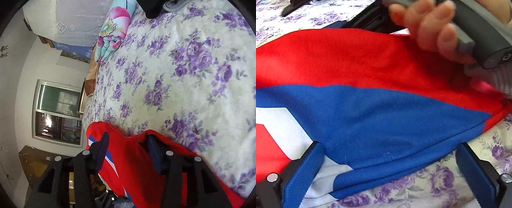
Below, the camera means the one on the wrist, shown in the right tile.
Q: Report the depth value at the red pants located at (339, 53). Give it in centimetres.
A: 13.1 cm
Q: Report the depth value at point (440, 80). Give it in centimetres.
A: 13.3 cm
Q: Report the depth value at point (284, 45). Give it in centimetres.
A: 12.5 cm
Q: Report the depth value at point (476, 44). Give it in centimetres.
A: 8.6 cm
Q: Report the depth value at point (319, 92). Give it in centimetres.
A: 11.8 cm
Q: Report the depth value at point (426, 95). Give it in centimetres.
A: 12.2 cm
